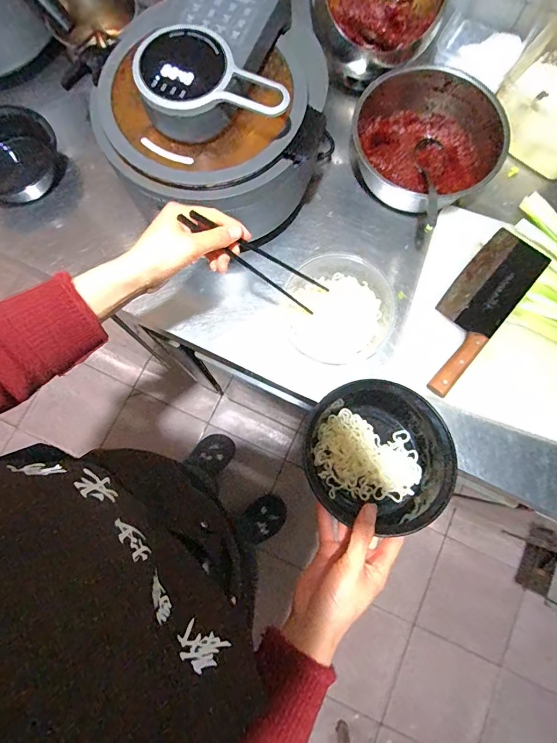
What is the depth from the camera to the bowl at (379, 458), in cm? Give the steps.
Opposite edges: (379, 379), (379, 537)
True size across the view ≈ 18.4 cm
Apparent size = 537 − 379 = 158 px
Focal length ≈ 390 px
Depth = focal length × true size ÷ apparent size = 390 × 18.4 ÷ 158 = 45.4 cm
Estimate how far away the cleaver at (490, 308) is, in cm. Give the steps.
Opposite edges: (536, 249), (428, 389)
True size across the view ≈ 27.8 cm
Apparent size = √((536 − 428)² + (389 − 249)²) = 177 px
Depth = focal length × true size ÷ apparent size = 390 × 27.8 ÷ 177 = 61.3 cm
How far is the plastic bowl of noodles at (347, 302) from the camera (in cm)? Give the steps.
Opposite edges: (282, 304), (395, 304)
True size across the view ≈ 17.6 cm
Apparent size = 395 − 282 = 113 px
Depth = focal length × true size ÷ apparent size = 390 × 17.6 ÷ 113 = 60.7 cm
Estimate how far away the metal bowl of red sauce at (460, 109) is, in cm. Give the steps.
Opposite edges: (350, 139), (509, 139)
True size across the view ≈ 26.7 cm
Apparent size = 509 − 350 = 159 px
Depth = focal length × true size ÷ apparent size = 390 × 26.7 ÷ 159 = 65.5 cm
